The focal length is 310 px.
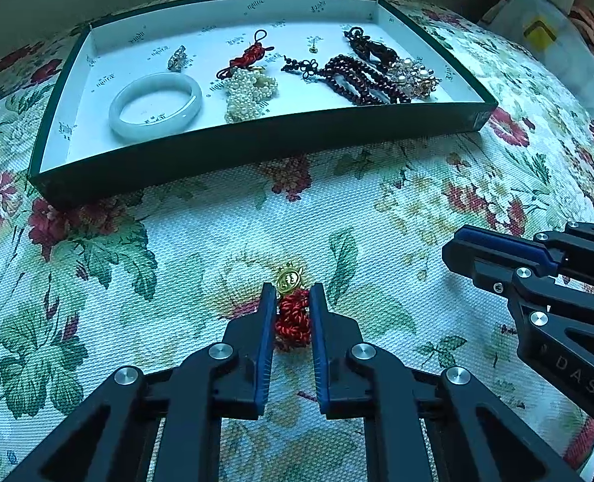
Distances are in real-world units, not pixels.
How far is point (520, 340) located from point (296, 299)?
9.6 centimetres

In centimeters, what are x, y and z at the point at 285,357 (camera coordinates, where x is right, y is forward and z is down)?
(-0.5, 13.1, 5.3)

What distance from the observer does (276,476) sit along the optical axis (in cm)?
10.5

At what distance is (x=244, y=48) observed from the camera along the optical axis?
0.23m

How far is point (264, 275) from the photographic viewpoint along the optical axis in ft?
0.48

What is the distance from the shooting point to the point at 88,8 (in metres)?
0.29

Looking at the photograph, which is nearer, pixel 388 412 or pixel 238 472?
pixel 388 412

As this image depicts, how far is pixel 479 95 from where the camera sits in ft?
0.67

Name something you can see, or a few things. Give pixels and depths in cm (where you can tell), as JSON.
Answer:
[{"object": "jade bangle", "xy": [154, 106]}, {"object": "gold pendant", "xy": [292, 317], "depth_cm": 12.8}, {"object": "green tray", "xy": [243, 145], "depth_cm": 15.6}]

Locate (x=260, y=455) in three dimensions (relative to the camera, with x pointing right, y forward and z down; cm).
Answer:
(-1.5, 10.9, 9.4)

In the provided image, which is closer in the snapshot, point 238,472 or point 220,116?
point 238,472

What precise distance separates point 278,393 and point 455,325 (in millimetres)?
98

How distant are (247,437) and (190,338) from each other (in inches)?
2.04

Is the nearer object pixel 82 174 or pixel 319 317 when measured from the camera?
pixel 319 317

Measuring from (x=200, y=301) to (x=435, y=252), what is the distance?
0.423ft

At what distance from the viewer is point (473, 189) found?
0.19 m

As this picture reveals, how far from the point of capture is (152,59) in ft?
0.71

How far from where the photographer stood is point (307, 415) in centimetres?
12.0
